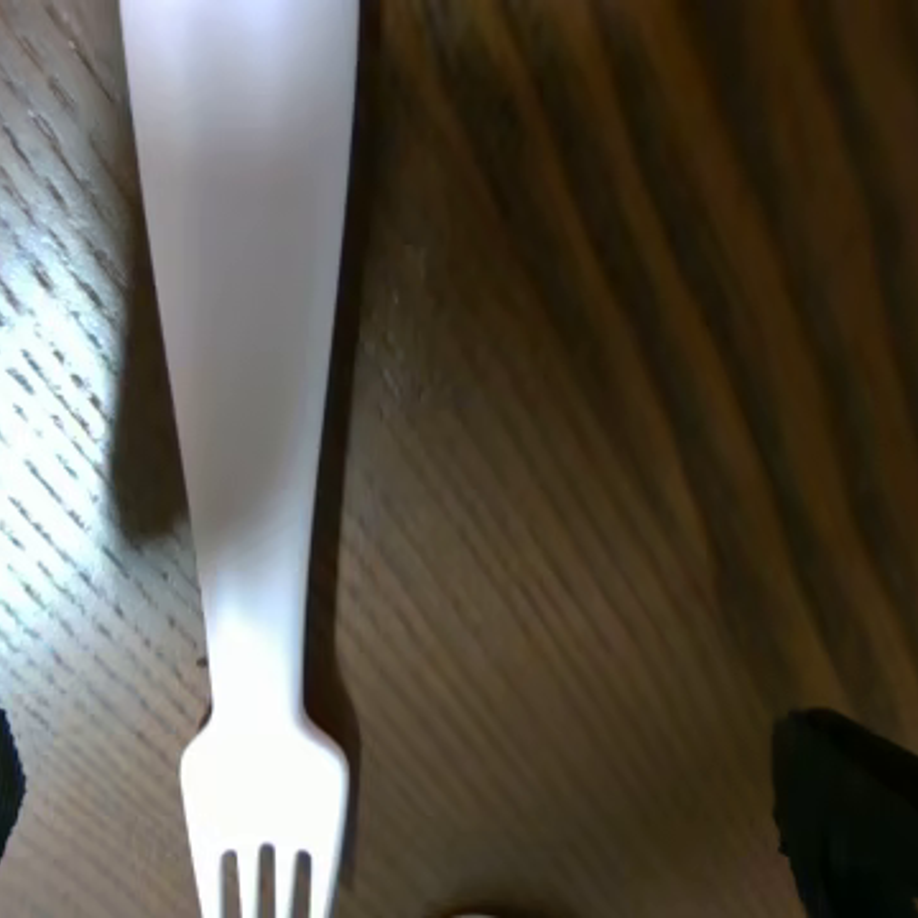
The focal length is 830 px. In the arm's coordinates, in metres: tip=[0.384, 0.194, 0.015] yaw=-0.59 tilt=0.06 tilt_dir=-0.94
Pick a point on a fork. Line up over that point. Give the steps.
Fork: pixel (240, 65)
Where the gripper would land: (370, 610)
Error right in the image ~ -0.014 m
Error up in the image ~ 0.071 m
Image right, in the arm's axes = (cos(yaw), sin(yaw)) = (cos(-0.59), sin(-0.59)) = (0.831, -0.556)
Image up, in the arm's axes = (-sin(yaw), cos(yaw)) = (0.556, 0.831)
Move = error right * image right + error up * image up = -0.014 * (0.831, -0.556) + 0.071 * (0.556, 0.831) = (0.028, 0.067) m
Target = tip + move = (0.384, 0.194) + (0.028, 0.067) = (0.412, 0.261) m
Length of the move = sqrt(0.028**2 + 0.067**2) = 0.073 m
Lined up to begin with (within 0.02 m)? 0.073 >= 0.02, so no
